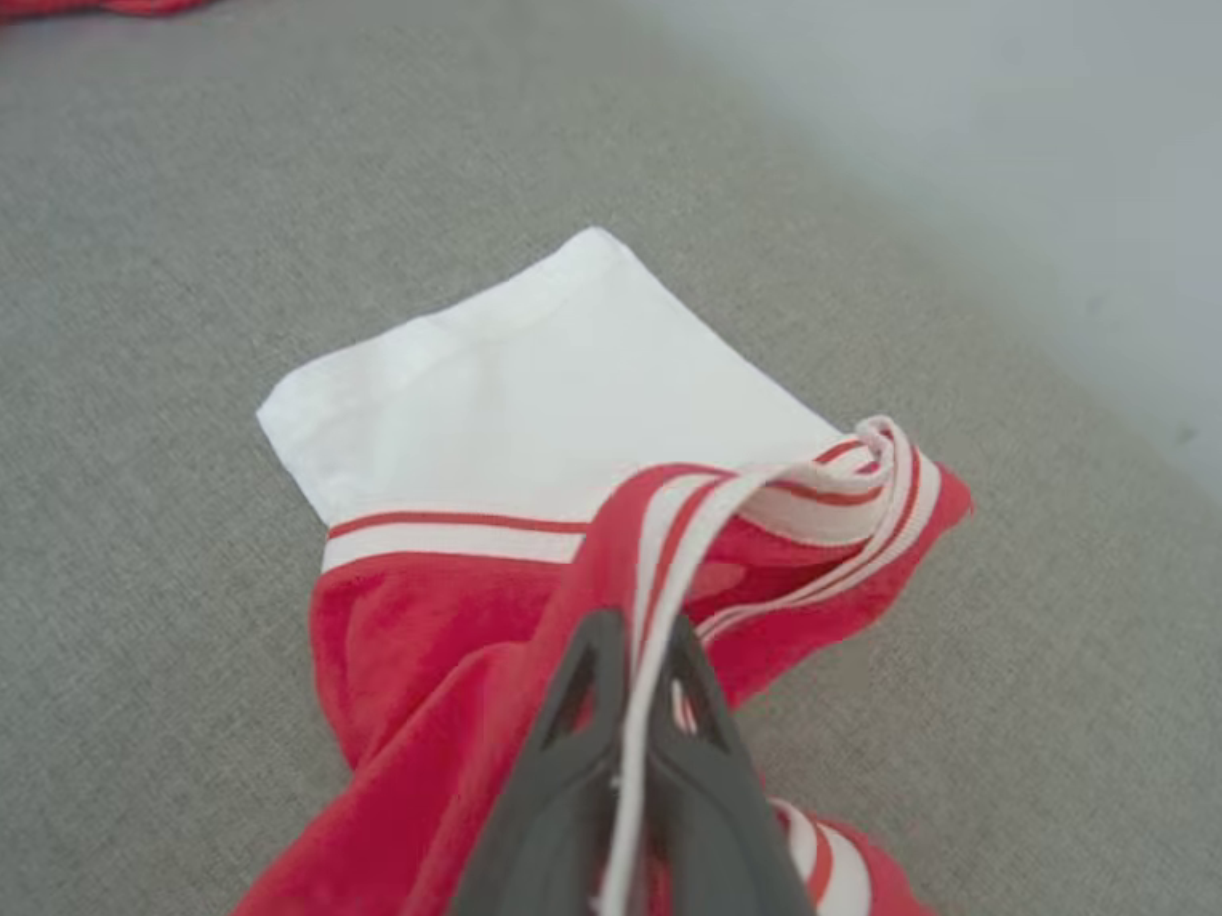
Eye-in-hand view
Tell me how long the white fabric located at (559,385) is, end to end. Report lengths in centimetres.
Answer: ~13.4 cm
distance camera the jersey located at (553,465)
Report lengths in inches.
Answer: ~8.6 in
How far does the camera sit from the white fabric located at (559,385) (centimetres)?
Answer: ~22.9 cm
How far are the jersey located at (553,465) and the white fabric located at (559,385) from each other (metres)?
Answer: ~0.027 m
